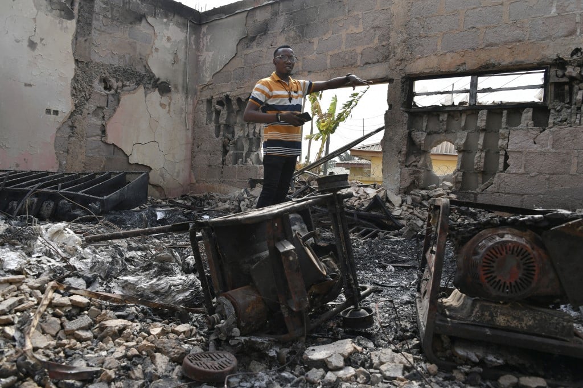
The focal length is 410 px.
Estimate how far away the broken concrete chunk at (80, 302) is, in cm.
252.9
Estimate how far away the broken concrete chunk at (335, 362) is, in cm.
210.7
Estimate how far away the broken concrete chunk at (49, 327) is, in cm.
229.5
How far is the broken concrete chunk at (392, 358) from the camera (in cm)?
224.4
